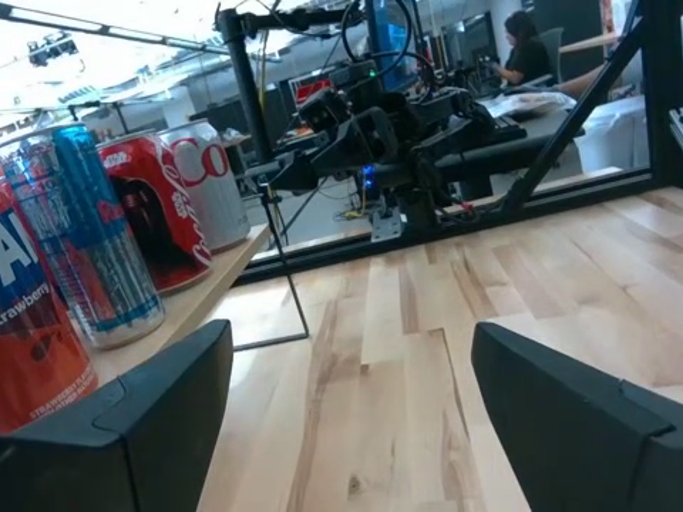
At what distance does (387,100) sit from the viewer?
2.131ft

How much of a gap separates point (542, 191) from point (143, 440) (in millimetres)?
820

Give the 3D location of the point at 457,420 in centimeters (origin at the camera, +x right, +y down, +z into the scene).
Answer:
(8.9, 12.7, 36.1)

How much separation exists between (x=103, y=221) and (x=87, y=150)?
0.141 ft

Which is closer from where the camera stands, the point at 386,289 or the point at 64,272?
the point at 64,272

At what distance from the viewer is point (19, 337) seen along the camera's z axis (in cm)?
18.2

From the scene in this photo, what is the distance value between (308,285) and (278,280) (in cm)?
7.6

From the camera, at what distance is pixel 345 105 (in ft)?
1.992

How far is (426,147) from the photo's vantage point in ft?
2.337

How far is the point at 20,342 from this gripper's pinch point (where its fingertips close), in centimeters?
15.6

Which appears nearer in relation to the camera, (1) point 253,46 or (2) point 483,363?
(2) point 483,363

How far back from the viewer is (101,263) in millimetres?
270

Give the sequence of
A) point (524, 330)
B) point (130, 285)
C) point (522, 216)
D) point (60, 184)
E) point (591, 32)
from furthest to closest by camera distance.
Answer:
point (591, 32) → point (522, 216) → point (524, 330) → point (130, 285) → point (60, 184)

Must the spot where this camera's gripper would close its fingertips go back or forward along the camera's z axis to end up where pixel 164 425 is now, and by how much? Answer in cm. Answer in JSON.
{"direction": "back", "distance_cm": 4.3}

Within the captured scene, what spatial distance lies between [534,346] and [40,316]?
0.645 feet

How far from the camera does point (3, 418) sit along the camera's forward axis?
178mm

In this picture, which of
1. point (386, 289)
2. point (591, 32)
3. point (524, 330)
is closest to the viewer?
point (524, 330)

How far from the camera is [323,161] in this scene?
54.9 centimetres

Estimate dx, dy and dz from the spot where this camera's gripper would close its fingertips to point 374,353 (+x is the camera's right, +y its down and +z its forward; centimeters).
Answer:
(3.2, 8.2, 37.5)

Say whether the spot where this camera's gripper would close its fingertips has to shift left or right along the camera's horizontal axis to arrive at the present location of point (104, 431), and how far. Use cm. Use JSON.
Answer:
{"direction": "left", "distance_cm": 3.3}

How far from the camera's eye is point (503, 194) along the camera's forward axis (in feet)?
2.682

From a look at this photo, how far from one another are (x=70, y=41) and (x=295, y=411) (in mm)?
4912

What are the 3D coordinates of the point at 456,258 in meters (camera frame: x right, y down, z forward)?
(0.163, 0.003, 0.671)

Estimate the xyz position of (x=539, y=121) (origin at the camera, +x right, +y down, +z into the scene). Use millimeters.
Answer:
(457, -311, 1095)

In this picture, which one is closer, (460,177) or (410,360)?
(410,360)

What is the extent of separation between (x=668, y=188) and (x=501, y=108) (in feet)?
1.838

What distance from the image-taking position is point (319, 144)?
623mm
